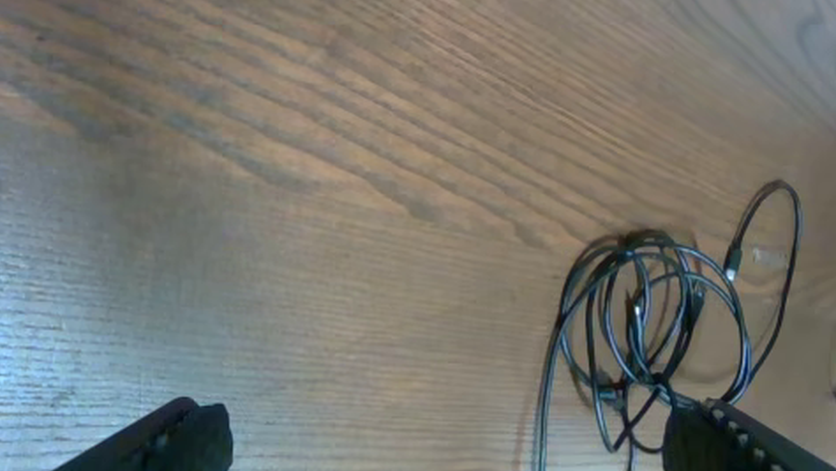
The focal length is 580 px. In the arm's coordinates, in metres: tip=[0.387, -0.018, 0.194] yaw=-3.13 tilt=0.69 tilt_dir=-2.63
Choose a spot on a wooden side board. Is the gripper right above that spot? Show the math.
Wooden side board: pixel (274, 133)
Where the gripper would land: (182, 248)
Gap right in the image ≈ 0.043 m
Gap up in the image ≈ 0.053 m
Image right, in the arm's axes = (cos(yaw), sin(yaw)) = (cos(-3.13), sin(-3.13)) = (-1.000, -0.012)
Image up, in the arm's axes = (-sin(yaw), cos(yaw)) = (0.012, -1.000)
Move = gap right × image right + gap up × image up = 0.043 × (-1.000, -0.012) + 0.053 × (0.012, -1.000) = (-0.042, -0.054) m
Target = tip + move = (0.387, -0.018) + (-0.042, -0.054) = (0.345, -0.072) m
Distance to move = √((-0.042)² + (-0.054)²) = 0.068 m
Lined up (within 0.02 m)? 0.068 ≥ 0.02, so no
